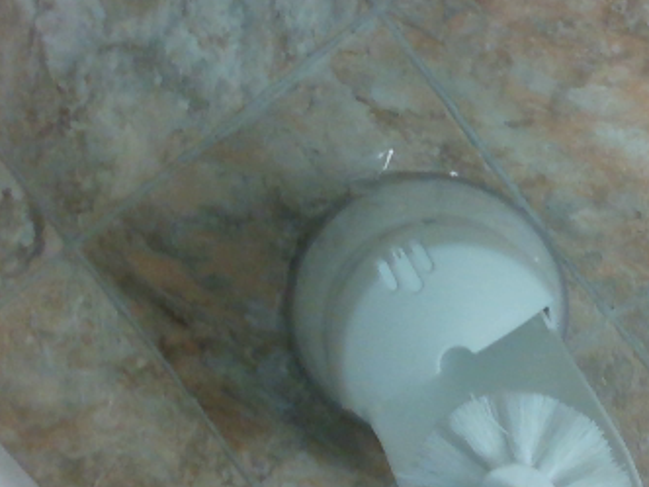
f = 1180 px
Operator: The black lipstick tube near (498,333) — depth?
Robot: Not in the image
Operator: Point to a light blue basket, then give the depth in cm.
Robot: Can't see any light blue basket
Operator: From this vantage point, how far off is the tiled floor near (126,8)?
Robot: 60.4 centimetres
